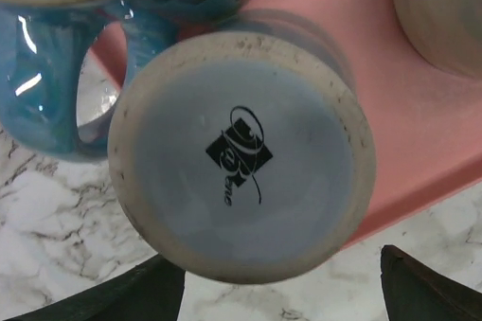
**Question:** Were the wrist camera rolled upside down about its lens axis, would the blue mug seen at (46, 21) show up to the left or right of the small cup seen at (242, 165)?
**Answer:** right

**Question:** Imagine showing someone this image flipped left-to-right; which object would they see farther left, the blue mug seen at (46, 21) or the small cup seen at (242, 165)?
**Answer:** the small cup

